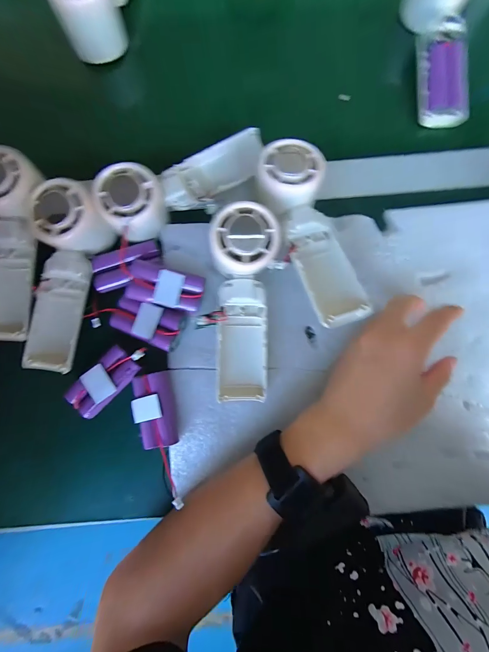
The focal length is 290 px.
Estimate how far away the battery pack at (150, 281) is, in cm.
26.5
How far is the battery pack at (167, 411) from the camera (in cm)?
25.9
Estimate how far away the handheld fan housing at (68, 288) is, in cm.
26.2
